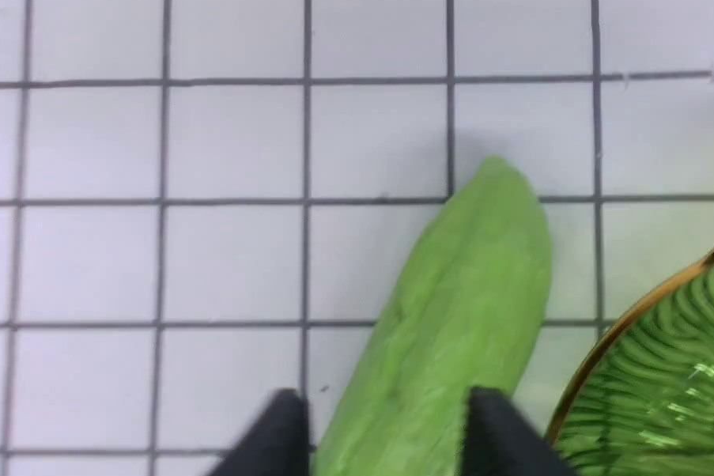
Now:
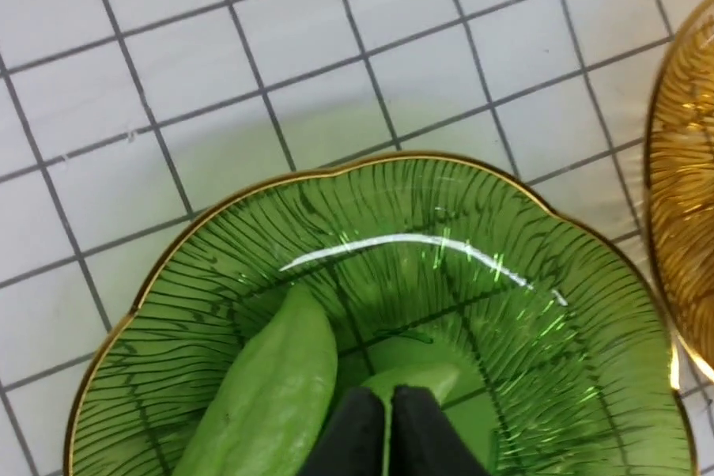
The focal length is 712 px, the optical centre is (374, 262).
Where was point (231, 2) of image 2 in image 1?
out of view
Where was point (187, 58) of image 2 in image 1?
out of view
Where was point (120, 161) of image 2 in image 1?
[687, 103]
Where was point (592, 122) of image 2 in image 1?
out of view
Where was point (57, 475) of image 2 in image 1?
hidden
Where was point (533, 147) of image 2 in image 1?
out of view
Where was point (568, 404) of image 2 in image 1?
out of view
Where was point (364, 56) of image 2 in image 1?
out of view
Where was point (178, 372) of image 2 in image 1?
[679, 383]
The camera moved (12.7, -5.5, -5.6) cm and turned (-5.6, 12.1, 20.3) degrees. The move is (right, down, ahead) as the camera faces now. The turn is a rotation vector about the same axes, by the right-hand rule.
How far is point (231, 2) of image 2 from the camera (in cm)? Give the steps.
In image 1: out of view, so can't triangulate
Depth by eye: about 30.0 cm
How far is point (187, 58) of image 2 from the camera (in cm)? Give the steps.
In image 1: out of view, so can't triangulate
Depth by eye: about 29.6 cm
